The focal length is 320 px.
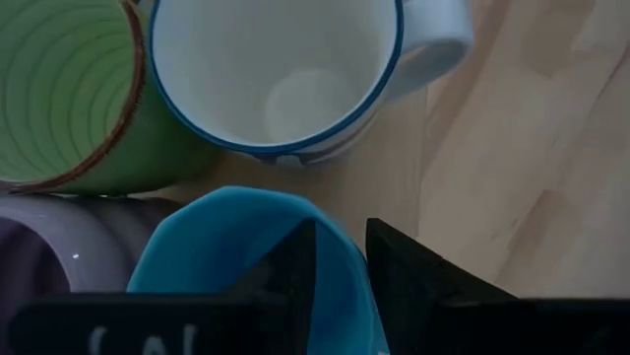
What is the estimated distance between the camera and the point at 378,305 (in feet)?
0.30

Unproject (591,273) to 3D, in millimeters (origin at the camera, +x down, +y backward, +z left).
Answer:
(91, -311, -270)

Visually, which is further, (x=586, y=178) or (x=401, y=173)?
(x=586, y=178)

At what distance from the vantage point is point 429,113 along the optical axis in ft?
1.12

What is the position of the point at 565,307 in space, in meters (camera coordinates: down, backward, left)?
(0.014, -0.035, -0.028)

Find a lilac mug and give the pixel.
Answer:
(54, 250)

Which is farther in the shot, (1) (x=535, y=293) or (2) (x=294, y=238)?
(1) (x=535, y=293)

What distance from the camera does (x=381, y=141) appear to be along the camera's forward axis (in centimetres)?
20.0

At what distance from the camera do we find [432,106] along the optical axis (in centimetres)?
34.3

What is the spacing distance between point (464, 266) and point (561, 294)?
9.5 cm

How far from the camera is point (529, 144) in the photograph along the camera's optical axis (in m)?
0.33

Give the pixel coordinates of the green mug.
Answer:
[64, 94]

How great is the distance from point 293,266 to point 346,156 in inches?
5.35

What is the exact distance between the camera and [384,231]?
0.310 ft

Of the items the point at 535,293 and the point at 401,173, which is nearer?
the point at 401,173

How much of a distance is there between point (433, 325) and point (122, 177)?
12.6 cm

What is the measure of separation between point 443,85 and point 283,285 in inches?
13.35

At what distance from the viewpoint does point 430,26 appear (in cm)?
10.4

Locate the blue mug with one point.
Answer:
(247, 250)

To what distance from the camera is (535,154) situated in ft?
1.07
